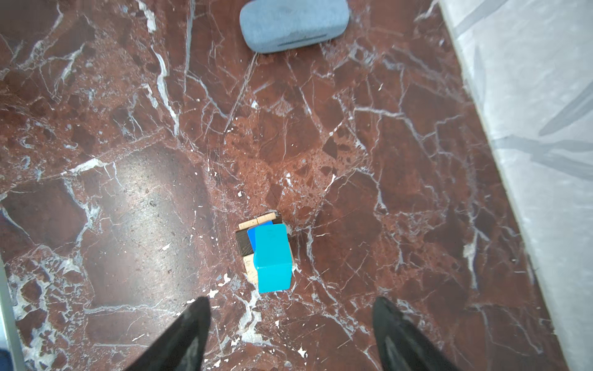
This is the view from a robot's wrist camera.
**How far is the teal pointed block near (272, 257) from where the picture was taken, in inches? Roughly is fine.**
7 inches

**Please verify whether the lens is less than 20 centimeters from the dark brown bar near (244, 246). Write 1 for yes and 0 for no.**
0

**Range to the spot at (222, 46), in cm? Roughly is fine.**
31 centimeters

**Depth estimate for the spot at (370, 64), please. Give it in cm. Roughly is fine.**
34 centimeters

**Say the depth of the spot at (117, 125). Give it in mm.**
281 millimeters

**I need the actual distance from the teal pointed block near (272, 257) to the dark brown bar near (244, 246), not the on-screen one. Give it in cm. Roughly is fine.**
9 centimeters

